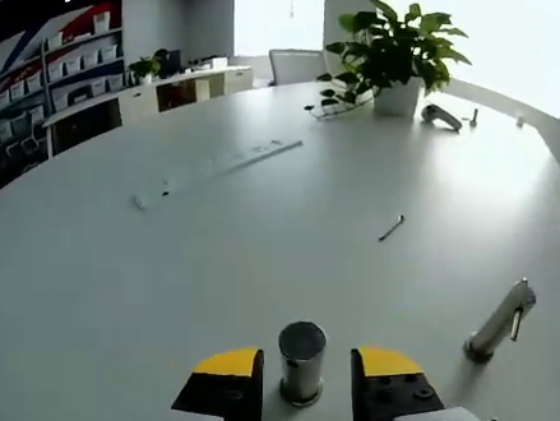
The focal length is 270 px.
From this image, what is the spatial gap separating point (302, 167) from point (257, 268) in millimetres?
204

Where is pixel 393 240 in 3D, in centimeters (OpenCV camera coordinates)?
(11.1, 2.9, 24.9)

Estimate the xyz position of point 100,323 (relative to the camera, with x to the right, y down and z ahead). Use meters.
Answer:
(-0.151, 0.088, 0.172)

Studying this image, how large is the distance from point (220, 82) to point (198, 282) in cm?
315.4

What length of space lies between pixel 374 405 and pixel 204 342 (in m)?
0.132

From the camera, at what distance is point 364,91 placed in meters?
0.603

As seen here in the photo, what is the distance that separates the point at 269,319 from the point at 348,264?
0.086m

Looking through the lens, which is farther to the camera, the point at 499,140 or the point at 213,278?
the point at 499,140

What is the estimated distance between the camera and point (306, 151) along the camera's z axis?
0.445 m

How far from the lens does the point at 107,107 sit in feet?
7.746

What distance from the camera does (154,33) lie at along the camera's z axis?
3.860 m

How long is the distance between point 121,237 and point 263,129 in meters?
0.381

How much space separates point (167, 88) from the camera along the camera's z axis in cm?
304.8

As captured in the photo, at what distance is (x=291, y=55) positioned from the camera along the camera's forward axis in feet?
4.731

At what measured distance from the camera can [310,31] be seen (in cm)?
267.7

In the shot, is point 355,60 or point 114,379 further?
point 355,60

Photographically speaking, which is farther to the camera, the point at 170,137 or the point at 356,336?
the point at 170,137

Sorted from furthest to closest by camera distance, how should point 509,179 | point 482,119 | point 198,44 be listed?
point 198,44 > point 482,119 > point 509,179

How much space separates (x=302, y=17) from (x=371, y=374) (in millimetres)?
3515

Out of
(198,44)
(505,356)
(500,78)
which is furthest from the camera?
(198,44)

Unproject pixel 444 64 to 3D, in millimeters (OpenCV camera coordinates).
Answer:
(510, -485, 658)

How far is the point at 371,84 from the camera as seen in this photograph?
1.969 feet

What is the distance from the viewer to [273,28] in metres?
3.012
